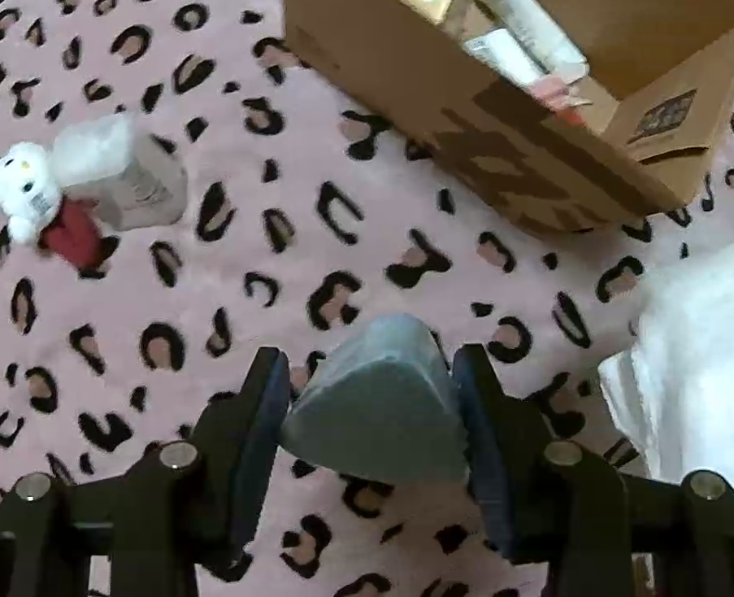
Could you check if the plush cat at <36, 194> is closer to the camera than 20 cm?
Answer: No
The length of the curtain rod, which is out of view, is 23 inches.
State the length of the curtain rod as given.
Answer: 23 inches
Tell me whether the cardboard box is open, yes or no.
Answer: Yes, it is open.
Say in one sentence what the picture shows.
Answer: A gripper holds a greyish object over a pink leopard-print fabric, with an open cardboard box, a small plush toy and some white material around it.
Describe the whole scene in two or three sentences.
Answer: A black two-fingered gripper holds a greyish, rounded wedge-like object above a pink fabric with a black and tan leopard-spot pattern. An open cardboard box with several items inside sits at the top right, and a small white and red plush toy lies beside a pale translucent object on the left. Some white material is at the right edge.
